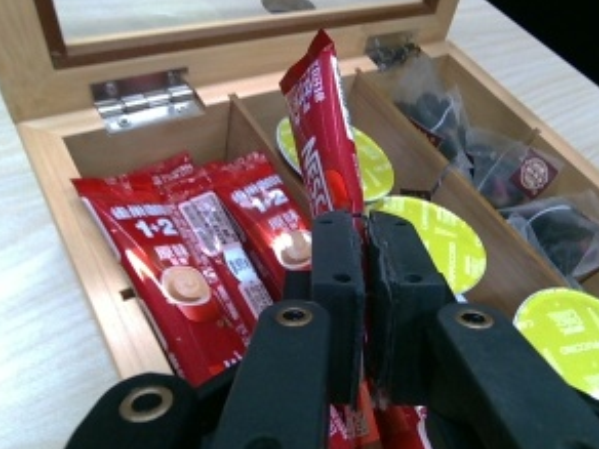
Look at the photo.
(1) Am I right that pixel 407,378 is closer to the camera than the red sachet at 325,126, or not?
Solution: yes
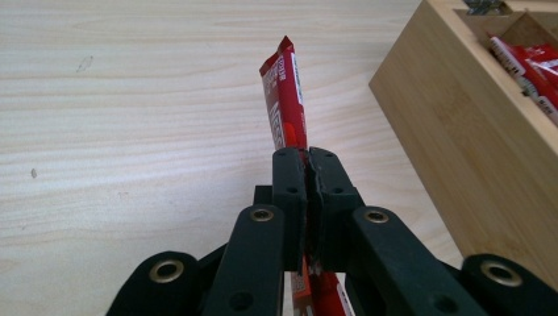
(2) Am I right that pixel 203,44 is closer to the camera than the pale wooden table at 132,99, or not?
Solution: no
